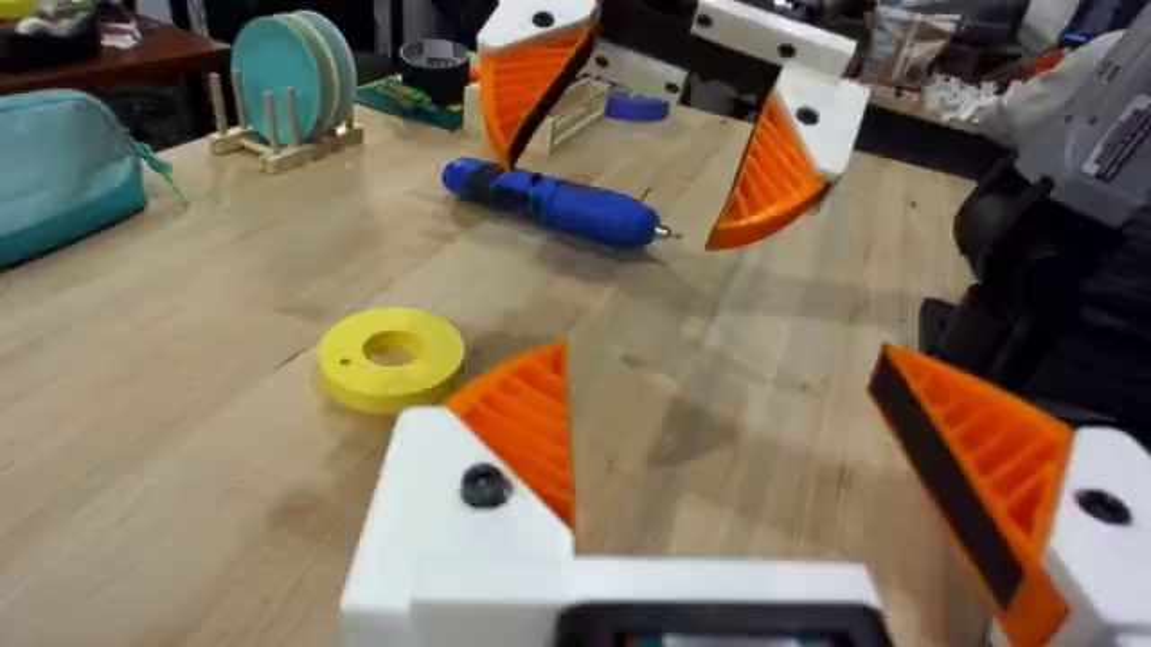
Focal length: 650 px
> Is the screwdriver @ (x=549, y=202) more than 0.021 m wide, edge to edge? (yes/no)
yes
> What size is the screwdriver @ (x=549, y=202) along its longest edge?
0.221 m
